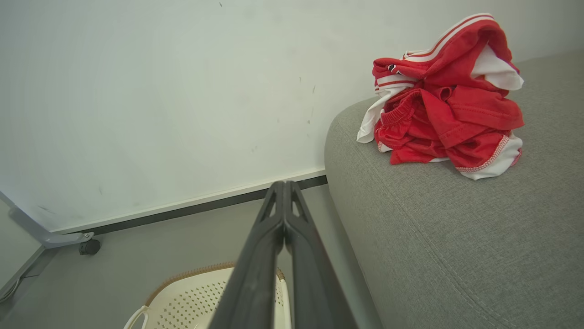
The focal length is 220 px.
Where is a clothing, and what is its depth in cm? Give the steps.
Position in the image: (447, 109)
Edges: (373, 76), (516, 103)
Span in the image = sqrt((516 - 373)^2 + (103 - 76)^2) = 146 px
Physical span ≈ 17.6 cm
Depth = focal length * physical span / span in the image = 220 * 17.6 / 146 = 26.5 cm
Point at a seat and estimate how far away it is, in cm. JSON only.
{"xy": [433, 238], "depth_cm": 23.6}
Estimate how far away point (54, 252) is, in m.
0.828
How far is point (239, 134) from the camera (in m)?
0.680
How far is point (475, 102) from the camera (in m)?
0.235
